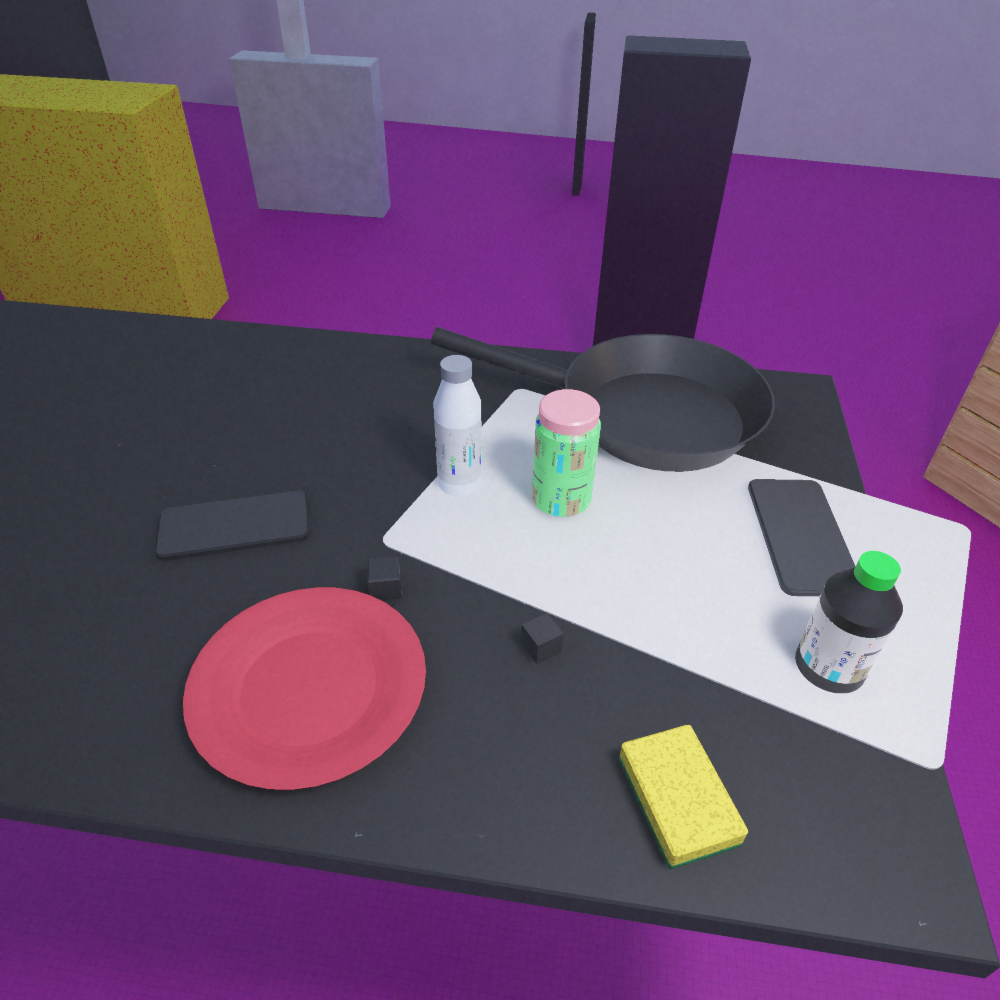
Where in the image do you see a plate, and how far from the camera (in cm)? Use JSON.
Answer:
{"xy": [304, 688], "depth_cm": 65.9}

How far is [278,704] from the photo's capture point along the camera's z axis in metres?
0.65

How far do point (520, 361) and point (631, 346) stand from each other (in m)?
0.16

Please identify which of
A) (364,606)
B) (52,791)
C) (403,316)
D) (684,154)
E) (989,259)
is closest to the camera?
(52,791)

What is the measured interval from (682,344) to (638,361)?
58 mm

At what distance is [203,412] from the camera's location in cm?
94.6

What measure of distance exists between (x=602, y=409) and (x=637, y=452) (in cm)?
12.2

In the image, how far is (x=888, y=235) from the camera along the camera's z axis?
3.21 metres

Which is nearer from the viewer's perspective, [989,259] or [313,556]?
[313,556]

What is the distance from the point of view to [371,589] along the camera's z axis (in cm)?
72.1

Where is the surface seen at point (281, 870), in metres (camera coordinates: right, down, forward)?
(-0.368, 0.624, 1.329)

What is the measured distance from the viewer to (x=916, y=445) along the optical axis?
219.8 cm

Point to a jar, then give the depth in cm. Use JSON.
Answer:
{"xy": [565, 452], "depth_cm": 75.2}

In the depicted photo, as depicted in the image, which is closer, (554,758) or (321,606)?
(554,758)

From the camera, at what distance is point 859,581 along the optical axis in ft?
1.98

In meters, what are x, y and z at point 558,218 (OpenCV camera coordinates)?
(0.244, -1.173, 3.288)

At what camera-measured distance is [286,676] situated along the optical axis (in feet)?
2.19

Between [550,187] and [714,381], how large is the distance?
2841 mm

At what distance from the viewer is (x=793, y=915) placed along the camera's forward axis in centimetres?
53.6
